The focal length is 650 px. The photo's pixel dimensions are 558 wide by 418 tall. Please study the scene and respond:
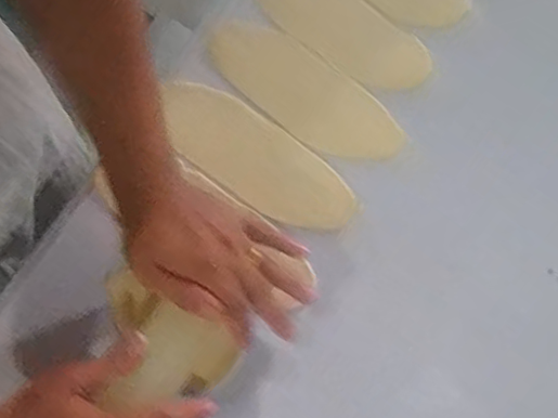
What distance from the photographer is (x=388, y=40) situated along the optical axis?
2.065 ft

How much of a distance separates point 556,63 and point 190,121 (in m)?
0.354

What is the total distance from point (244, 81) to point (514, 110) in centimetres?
25.6

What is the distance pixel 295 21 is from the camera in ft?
2.039

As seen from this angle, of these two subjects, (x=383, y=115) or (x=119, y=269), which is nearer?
(x=119, y=269)

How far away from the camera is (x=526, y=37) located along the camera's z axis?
631 mm

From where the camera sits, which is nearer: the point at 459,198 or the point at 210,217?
the point at 210,217

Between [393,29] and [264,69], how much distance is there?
0.450ft

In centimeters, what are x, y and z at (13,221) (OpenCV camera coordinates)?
(-26.4, 1.2, 63.9)

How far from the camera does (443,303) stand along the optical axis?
56.9 centimetres

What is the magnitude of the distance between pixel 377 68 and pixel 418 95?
4.7 cm

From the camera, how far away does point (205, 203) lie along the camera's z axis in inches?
20.42

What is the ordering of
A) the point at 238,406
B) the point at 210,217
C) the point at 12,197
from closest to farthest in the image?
the point at 210,217 → the point at 238,406 → the point at 12,197

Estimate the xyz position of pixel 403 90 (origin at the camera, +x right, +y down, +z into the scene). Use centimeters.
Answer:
(11.9, -11.3, 61.4)

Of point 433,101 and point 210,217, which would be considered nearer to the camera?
point 210,217

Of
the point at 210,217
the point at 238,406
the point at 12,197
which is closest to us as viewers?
the point at 210,217

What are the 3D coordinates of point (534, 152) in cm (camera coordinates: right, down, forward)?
(23.6, -5.3, 59.7)

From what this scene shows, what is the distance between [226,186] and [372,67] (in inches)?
7.24

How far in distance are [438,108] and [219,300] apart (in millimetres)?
283

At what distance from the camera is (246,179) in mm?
579

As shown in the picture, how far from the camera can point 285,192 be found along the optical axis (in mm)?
580

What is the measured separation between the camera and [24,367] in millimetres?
520

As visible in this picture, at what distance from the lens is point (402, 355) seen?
0.579 metres
